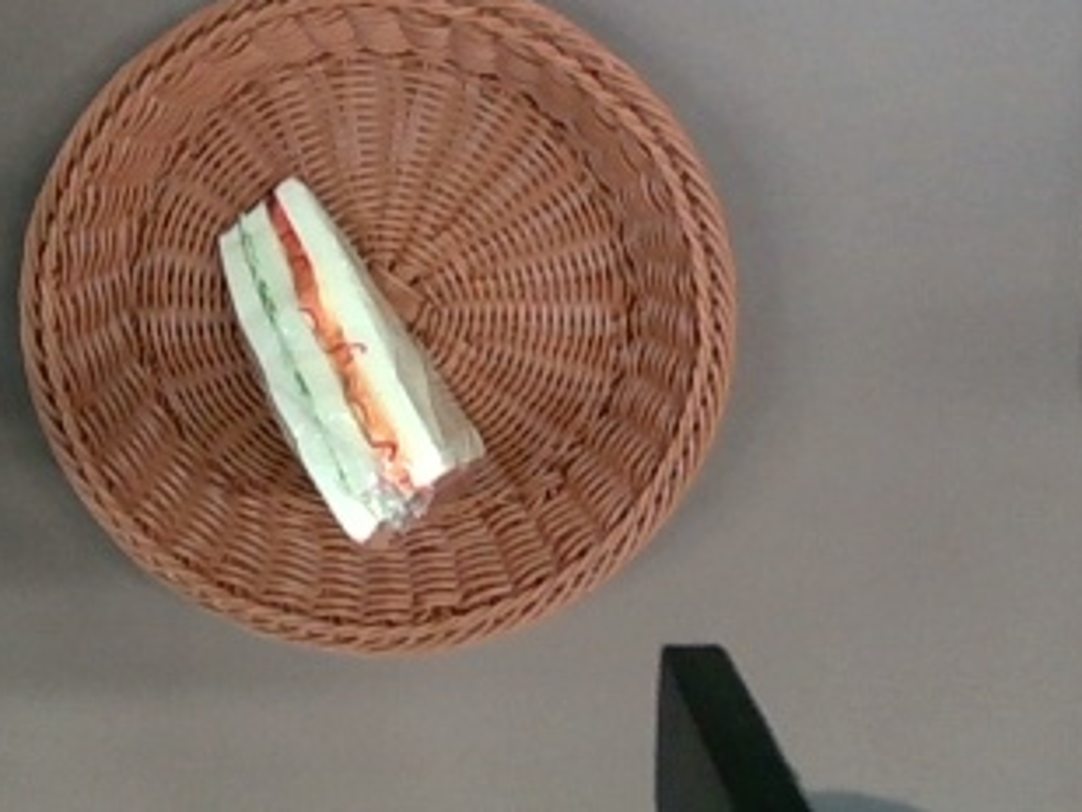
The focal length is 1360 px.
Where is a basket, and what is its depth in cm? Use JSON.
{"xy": [569, 232], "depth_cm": 59.0}
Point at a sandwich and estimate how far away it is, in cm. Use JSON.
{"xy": [348, 362], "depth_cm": 51.9}
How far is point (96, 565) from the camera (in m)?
0.644
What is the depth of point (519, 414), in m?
0.610
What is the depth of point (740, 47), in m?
0.586
